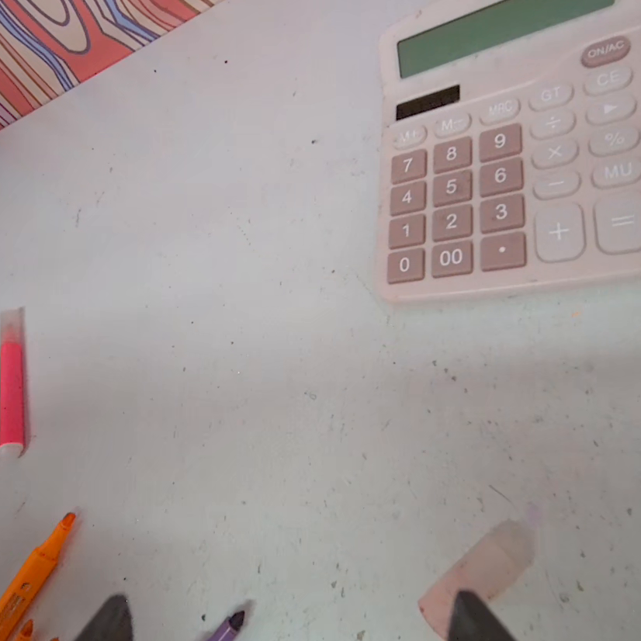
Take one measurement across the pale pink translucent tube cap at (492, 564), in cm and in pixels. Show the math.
Physical span ≈ 4.9 cm
Edge pixels: (428, 623), (530, 531)
Span in the image = sqrt((530 - 428)^2 + (623 - 531)^2) = 137 px
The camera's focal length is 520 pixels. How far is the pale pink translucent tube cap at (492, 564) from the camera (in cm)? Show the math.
Depth = focal length * physical span / span in the image = 520 * 4.9 / 137 = 18.6 cm
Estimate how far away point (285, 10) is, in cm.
43.0
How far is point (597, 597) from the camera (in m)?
0.17
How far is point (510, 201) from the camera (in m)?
0.23
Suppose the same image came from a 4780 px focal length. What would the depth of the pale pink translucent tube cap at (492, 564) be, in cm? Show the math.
Depth = focal length * physical span / span in the image = 4780 * 4.9 / 137 = 171.0 cm
